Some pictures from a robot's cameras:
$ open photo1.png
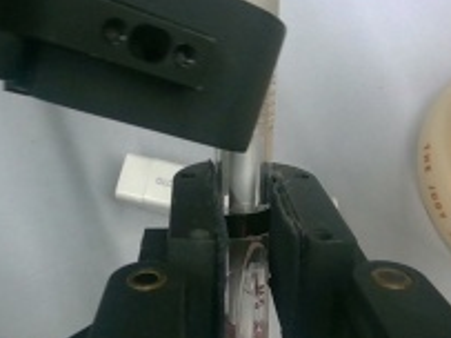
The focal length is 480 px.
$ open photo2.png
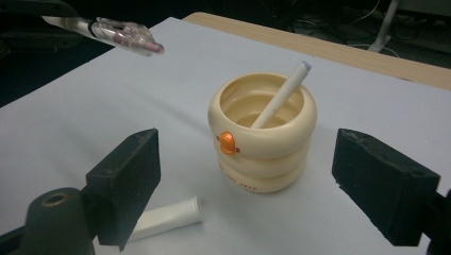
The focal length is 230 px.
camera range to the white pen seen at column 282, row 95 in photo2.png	22.0 centimeters
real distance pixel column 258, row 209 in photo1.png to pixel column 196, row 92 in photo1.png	3.5 centimeters
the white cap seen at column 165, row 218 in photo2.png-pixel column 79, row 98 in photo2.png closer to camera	The white cap seen at column 165, row 218 in photo2.png
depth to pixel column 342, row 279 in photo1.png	7.7 centimeters
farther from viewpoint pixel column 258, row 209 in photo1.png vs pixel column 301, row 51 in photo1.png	Pixel column 301, row 51 in photo1.png
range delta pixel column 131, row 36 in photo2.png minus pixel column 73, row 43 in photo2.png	-3.6 centimeters
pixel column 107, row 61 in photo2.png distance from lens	49.3 centimeters
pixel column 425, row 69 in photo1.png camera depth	23.3 centimeters
